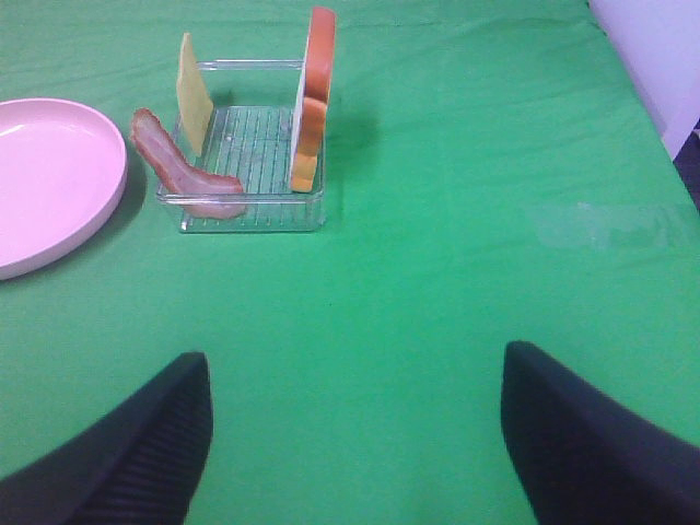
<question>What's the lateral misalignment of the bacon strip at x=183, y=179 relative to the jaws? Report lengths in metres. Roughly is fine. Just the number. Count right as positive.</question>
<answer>-0.13</answer>
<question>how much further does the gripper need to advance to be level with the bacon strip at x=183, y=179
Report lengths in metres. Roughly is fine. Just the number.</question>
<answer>0.34</answer>
